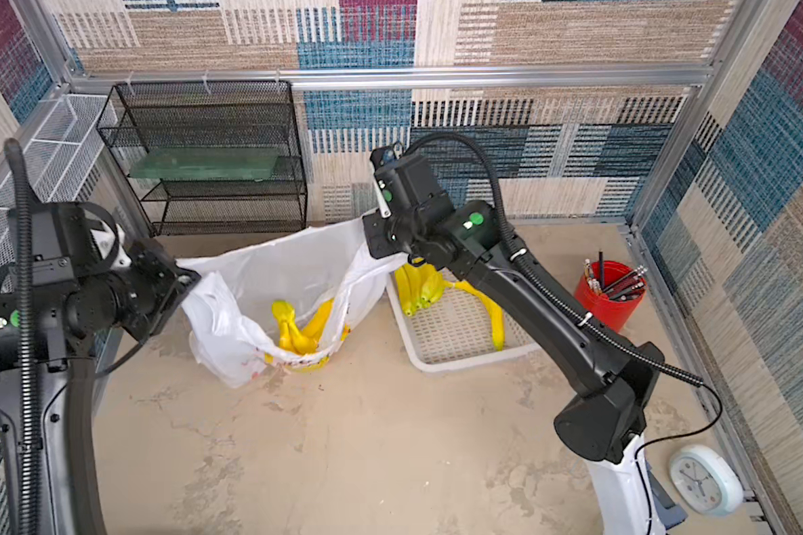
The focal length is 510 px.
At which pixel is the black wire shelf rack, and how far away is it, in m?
(231, 150), 1.101 m
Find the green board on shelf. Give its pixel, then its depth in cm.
(156, 163), 100.5 cm
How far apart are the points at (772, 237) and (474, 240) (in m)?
0.632
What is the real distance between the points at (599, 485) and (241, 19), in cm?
89.2
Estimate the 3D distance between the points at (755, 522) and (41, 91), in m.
1.408
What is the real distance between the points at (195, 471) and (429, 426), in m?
0.410
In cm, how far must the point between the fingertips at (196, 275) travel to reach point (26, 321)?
27.0
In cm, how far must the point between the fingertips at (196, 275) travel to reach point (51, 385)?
28.4
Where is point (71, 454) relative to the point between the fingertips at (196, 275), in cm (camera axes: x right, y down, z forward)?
-0.3, 13.5, -26.7
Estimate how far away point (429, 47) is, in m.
0.936
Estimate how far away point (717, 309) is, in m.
1.001
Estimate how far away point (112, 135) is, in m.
0.926
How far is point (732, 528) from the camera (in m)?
0.808
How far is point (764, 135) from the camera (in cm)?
86.7
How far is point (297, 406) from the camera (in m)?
0.942
